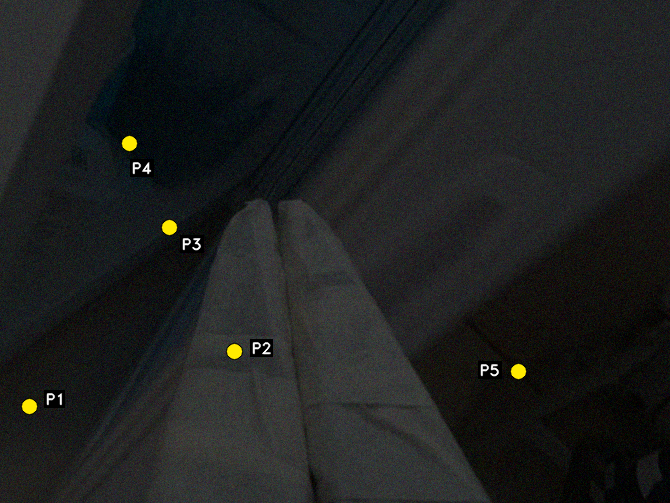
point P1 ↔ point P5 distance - 135cm
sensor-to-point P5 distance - 158cm
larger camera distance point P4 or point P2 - point P4
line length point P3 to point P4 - 8cm
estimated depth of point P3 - 49cm
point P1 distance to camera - 38cm
